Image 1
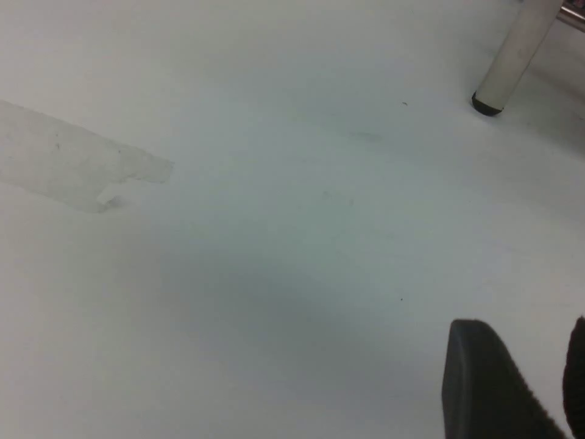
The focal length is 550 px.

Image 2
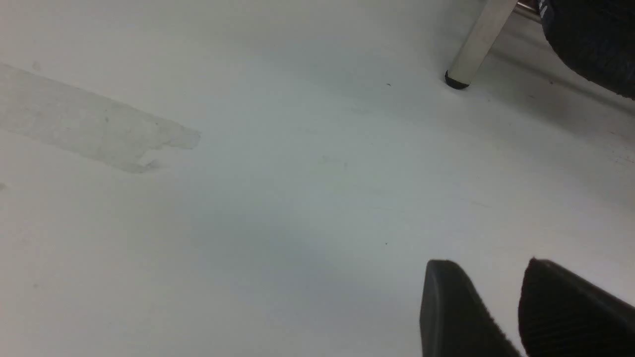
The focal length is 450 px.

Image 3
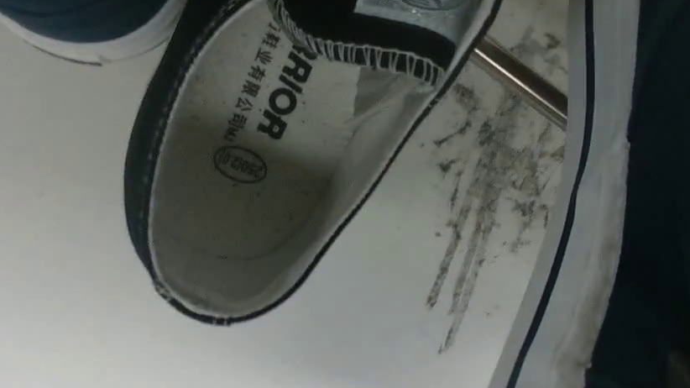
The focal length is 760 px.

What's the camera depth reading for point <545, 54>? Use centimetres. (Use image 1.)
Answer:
Its depth is about 47.7 cm.
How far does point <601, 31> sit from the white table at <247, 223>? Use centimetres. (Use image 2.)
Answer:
My estimate is 28.8 cm.
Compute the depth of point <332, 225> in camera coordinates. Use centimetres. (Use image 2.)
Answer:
26.1 cm, roughly.
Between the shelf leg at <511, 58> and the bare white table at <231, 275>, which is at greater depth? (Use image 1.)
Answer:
It's the shelf leg.
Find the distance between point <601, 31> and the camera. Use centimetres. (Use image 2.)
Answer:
Estimated at 32.5 cm.
